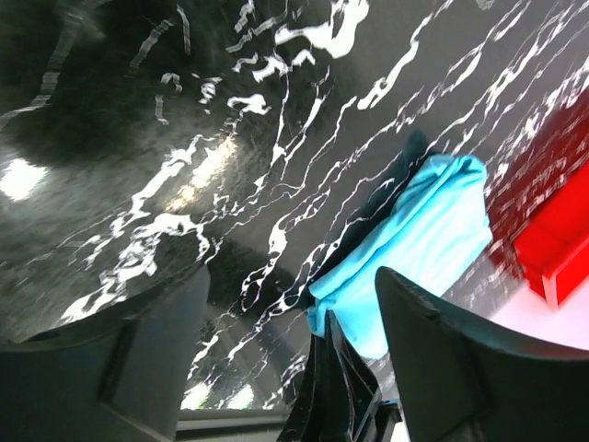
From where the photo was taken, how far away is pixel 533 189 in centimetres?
49.6

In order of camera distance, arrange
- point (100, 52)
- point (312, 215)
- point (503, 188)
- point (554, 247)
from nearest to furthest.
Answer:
point (100, 52) → point (312, 215) → point (503, 188) → point (554, 247)

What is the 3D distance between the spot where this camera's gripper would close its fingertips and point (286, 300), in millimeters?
164

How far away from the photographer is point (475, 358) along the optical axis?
68mm

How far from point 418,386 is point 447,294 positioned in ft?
1.64

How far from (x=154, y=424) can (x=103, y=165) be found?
113mm

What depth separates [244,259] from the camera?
24.6cm

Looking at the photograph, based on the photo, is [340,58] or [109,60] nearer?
[109,60]

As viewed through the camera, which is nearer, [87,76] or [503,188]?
[87,76]

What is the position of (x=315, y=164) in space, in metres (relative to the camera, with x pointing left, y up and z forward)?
(-0.012, 0.039, 0.232)

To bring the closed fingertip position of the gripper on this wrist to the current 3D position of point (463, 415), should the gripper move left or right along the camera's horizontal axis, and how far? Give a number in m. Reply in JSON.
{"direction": "right", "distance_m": 0.036}

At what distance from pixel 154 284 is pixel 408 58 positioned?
0.686 feet

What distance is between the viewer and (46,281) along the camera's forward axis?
0.17 meters

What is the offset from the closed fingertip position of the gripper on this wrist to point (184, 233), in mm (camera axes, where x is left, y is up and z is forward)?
(62, 14, 56)

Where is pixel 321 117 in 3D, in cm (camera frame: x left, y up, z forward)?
(-1.5, 6.3, 21.2)

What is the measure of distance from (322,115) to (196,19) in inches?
3.51

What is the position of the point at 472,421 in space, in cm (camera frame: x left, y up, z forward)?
(-3.5, -3.9, 7.0)

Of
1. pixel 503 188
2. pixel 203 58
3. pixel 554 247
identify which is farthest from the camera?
pixel 554 247

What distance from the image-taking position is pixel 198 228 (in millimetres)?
209

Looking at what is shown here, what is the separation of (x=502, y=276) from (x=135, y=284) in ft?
2.29

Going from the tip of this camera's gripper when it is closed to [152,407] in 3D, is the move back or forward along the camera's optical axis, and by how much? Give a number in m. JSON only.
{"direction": "back", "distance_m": 0.057}

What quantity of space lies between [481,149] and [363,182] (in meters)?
0.15

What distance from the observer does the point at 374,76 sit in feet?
0.71

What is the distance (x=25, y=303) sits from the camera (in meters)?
0.17

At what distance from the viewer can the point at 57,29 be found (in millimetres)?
123

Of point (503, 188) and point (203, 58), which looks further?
point (503, 188)

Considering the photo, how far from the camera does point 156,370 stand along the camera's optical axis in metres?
0.09
